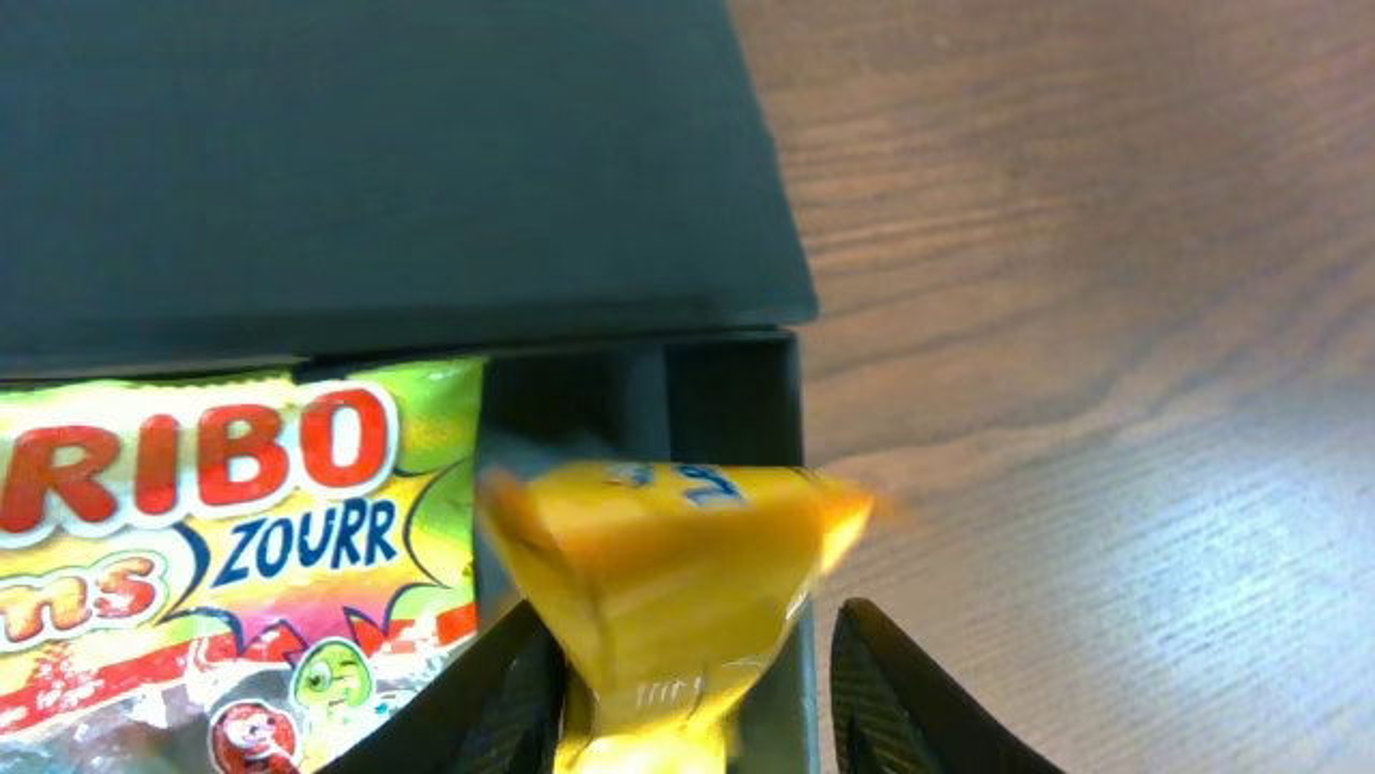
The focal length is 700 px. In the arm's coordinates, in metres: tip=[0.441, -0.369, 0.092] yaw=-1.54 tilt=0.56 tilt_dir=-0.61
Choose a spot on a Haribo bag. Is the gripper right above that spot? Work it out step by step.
Haribo bag: at (215, 517)
Spot straight below the gripper: (559, 507)
Gap right in the picture: about -0.075 m
Gap up in the picture: about 0.004 m
Picture right, in the arm's axes = (cos(yaw), sin(yaw)) = (cos(-1.54), sin(-1.54)) = (0.031, -1.000)
Picture up, in the arm's axes = (-sin(yaw), cos(yaw)) = (1.000, 0.031)
Move = gap right * picture right + gap up * picture up = -0.075 * (0.031, -1.000) + 0.004 * (1.000, 0.031) = (0.002, 0.075) m
Goal = tip + move = (0.441, -0.369) + (0.002, 0.075) = (0.443, -0.294) m
Length of the move = sqrt(0.002^2 + 0.075^2) = 0.075 m
Lined up (within 0.02 m)? 0.075 >= 0.02, so no
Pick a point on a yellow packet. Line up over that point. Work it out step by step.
Yellow packet: at (669, 570)
Spot straight below the gripper: (559, 507)
Gap right in the picture: about -0.007 m (as if seen from straight overhead; perspective puts the point's pixel right of the landing spot)
Gap up in the picture: about 0.013 m (as if seen from straight overhead; perspective puts the point's pixel below the landing spot)
Picture right, in the arm's axes = (cos(yaw), sin(yaw)) = (cos(-1.54), sin(-1.54)) = (0.031, -1.000)
Picture up, in the arm's axes = (-sin(yaw), cos(yaw)) = (1.000, 0.031)
Move = gap right * picture right + gap up * picture up = -0.007 * (0.031, -1.000) + 0.013 * (1.000, 0.031) = (0.013, 0.007) m
Goal = tip + move = (0.441, -0.369) + (0.013, 0.007) = (0.454, -0.362) m
Length of the move = sqrt(0.013^2 + 0.007^2) = 0.015 m
Lined up to begin with (within 0.02 m)? 0.015 < 0.02, so yes
